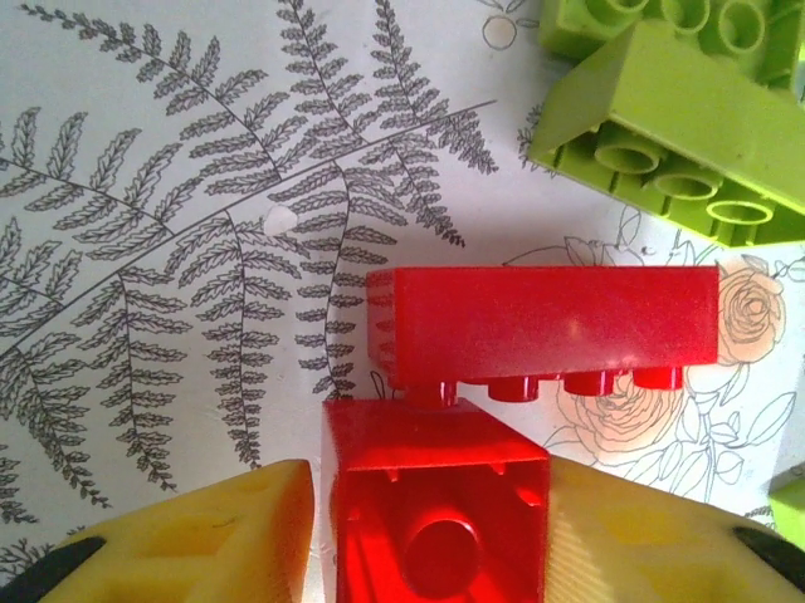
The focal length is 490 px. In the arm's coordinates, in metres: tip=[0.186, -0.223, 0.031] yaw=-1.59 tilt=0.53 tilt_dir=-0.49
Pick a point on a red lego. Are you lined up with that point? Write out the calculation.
Red lego: at (507, 329)
Going straight down, the gripper lands at: (416, 481)
Offset right in the picture ~ 0.013 m
Offset up in the picture ~ 0.029 m
Picture right, in the arm's axes = (cos(yaw), sin(yaw)) = (cos(-1.59), sin(-1.59)) = (-0.019, -1.000)
Picture up, in the arm's axes = (-sin(yaw), cos(yaw)) = (1.000, -0.019)
Move = offset right * picture right + offset up * picture up = 0.013 * (-0.019, -1.000) + 0.029 * (1.000, -0.019) = (0.029, -0.014) m
Target = tip + move = (0.186, -0.223) + (0.029, -0.014) = (0.215, -0.237) m
Distance to move = sqrt(0.029**2 + (-0.014)**2) = 0.032 m
Lined up (within 0.02 m)? 0.032 >= 0.02, so no
